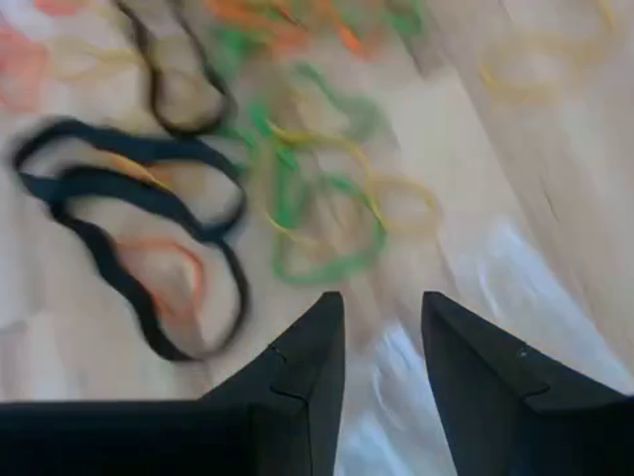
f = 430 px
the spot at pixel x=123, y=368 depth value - 9.5 in
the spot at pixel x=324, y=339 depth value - 3.0 in
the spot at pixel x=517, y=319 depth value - 7.7 in
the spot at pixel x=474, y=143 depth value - 8.5 in
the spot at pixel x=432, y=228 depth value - 8.4 in
